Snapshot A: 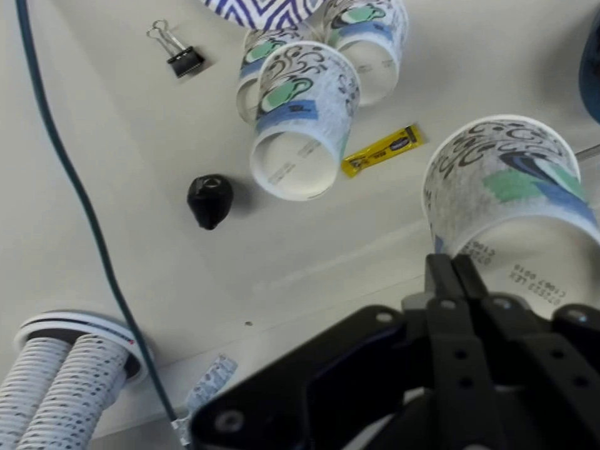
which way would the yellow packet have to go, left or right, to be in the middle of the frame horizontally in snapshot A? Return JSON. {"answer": "left"}
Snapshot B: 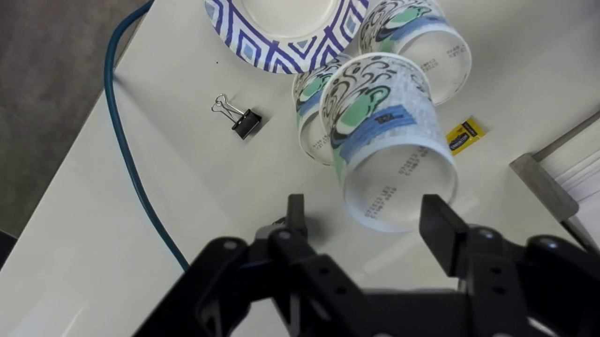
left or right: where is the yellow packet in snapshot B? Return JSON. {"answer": "right"}
